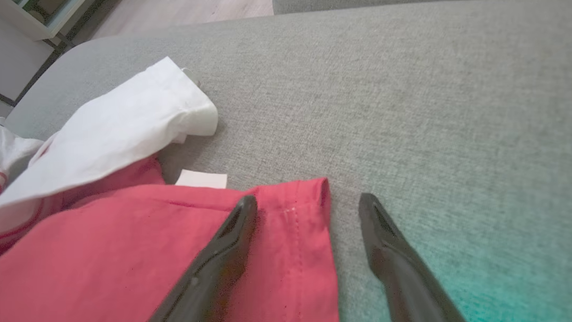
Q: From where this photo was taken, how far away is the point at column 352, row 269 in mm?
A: Approx. 87 millimetres.
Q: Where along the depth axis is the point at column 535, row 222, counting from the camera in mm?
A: Approx. 72 millimetres.
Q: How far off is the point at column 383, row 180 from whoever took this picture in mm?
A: Approx. 101 millimetres.
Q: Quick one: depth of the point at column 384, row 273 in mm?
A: Approx. 74 millimetres.
